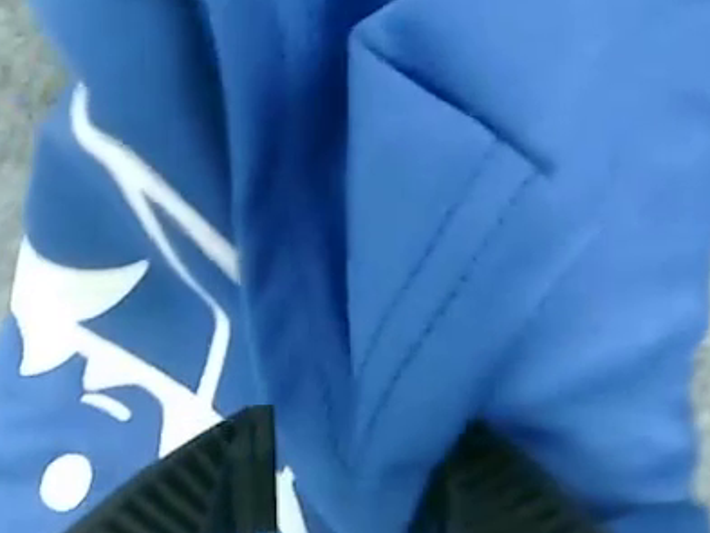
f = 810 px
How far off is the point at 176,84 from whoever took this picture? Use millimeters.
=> The point at 176,84 sits about 124 mm away.
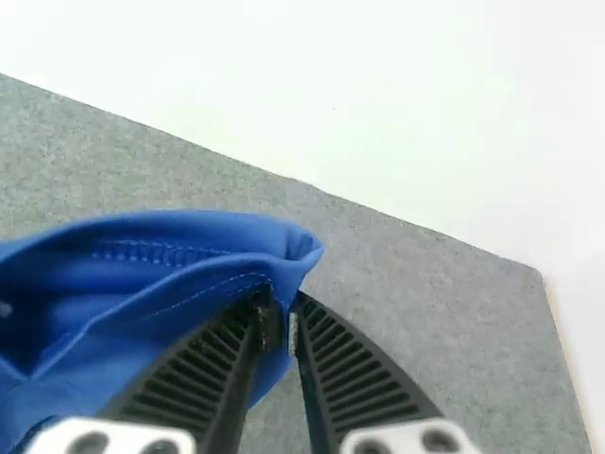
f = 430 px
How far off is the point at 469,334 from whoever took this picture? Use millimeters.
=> The point at 469,334 sits about 536 mm away.
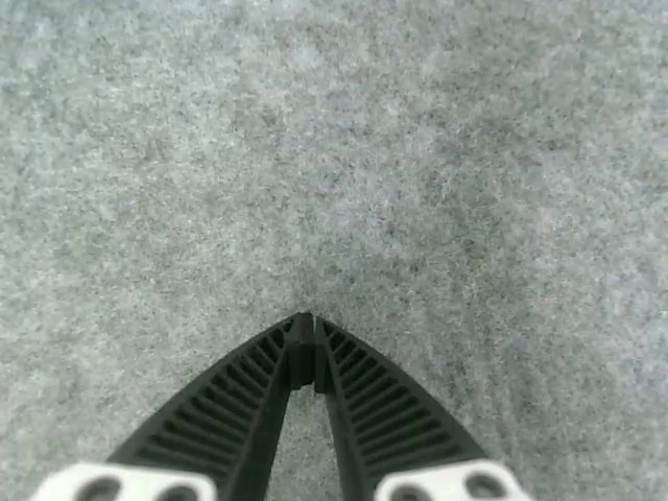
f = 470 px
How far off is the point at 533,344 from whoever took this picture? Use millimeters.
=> The point at 533,344 sits about 139 mm away.
